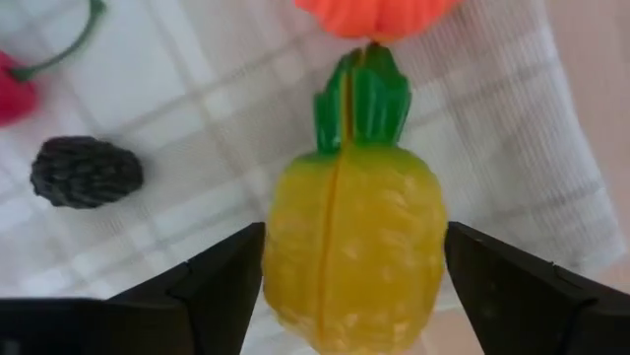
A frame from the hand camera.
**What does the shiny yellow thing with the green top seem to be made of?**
It seems to be made of shiny plastic.

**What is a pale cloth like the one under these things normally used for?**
It is normally used to cover a table or dry dishes.

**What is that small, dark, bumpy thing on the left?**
It looks like a toy blackberry.

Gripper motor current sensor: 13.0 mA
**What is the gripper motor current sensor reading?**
13.0 mA

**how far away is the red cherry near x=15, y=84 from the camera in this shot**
That's 3.7 in.

